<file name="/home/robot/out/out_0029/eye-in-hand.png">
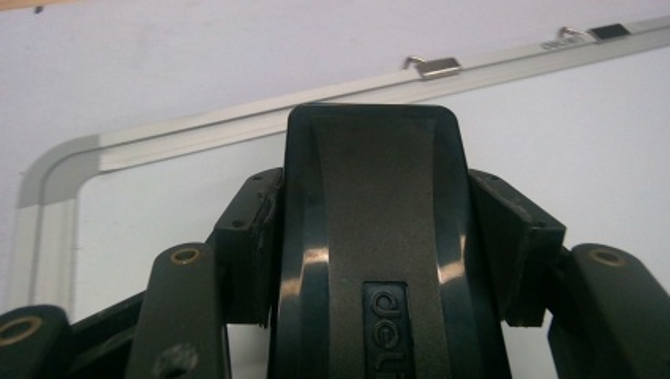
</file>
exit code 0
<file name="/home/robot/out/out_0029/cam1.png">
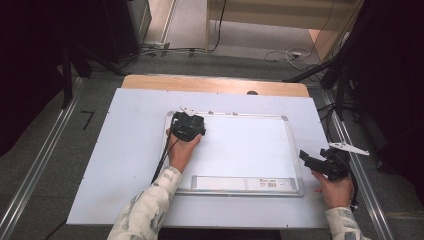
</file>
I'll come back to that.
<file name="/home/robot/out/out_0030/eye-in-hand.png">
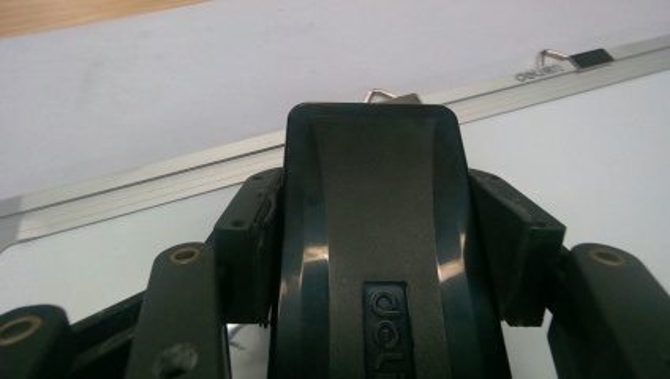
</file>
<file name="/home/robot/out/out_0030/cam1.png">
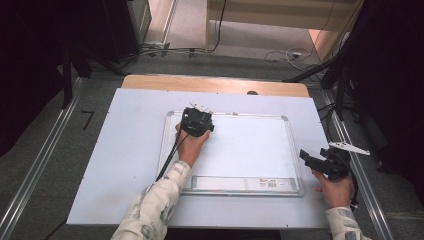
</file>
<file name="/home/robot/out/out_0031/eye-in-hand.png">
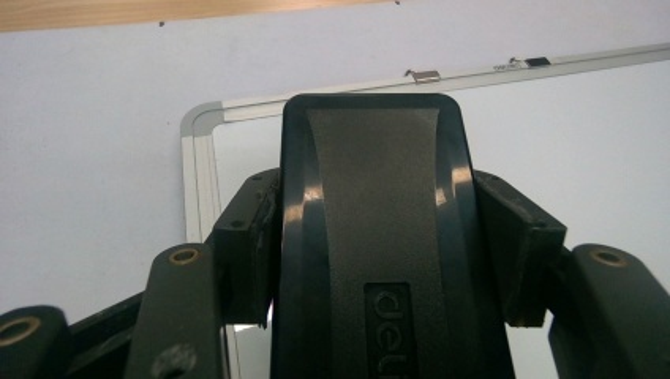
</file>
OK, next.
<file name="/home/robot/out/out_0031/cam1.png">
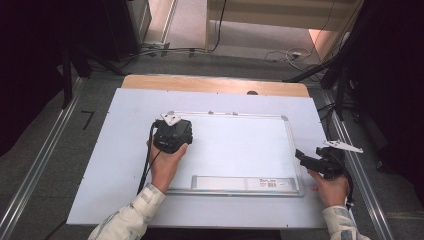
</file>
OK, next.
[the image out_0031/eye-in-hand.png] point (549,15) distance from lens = 31.5 centimeters.
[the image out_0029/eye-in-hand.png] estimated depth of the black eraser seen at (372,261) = 7.2 centimeters.
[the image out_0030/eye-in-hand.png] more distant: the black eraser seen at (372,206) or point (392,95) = Point (392,95).
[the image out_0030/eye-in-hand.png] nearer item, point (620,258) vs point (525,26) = Point (620,258).
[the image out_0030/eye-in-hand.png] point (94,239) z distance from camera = 11.1 centimeters.
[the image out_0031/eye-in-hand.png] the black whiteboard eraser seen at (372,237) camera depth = 7.5 centimeters.
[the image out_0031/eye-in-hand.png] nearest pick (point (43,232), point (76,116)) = Point (43,232).
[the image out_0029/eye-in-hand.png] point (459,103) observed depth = 14.2 centimeters.
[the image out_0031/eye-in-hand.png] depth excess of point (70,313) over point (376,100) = 5.9 centimeters.
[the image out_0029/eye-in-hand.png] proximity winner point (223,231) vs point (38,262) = Point (223,231).
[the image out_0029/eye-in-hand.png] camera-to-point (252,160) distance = 12.6 centimeters.
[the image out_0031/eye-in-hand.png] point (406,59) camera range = 26.5 centimeters.
